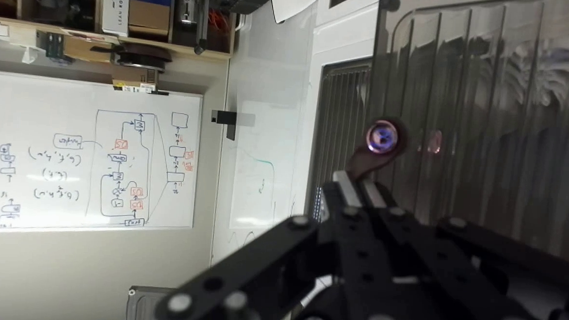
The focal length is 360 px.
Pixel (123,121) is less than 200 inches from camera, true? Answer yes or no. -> yes
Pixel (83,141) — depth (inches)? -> approximately 91.5 inches
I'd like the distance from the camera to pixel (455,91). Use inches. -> approximately 8.5 inches
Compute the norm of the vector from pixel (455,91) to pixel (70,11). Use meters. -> approximately 2.384 meters
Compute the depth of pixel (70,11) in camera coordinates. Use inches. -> approximately 79.8 inches
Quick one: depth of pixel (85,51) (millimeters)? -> approximately 2030 millimeters
